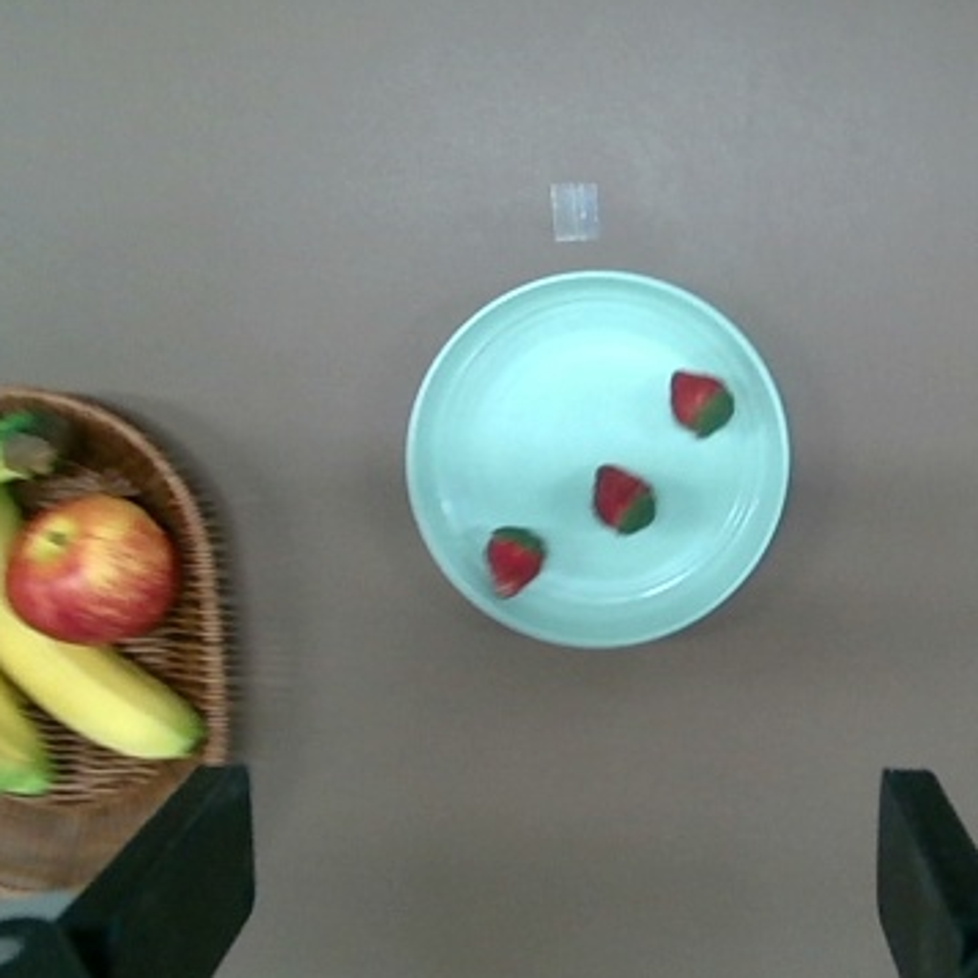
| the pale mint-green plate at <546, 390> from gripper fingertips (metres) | 0.41 |
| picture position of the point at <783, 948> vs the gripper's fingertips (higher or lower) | lower |
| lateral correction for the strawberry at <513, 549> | left |
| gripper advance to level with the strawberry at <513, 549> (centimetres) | 38 |
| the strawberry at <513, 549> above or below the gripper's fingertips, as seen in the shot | above |
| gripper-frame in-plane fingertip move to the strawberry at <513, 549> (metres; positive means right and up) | -0.05, -0.05 |
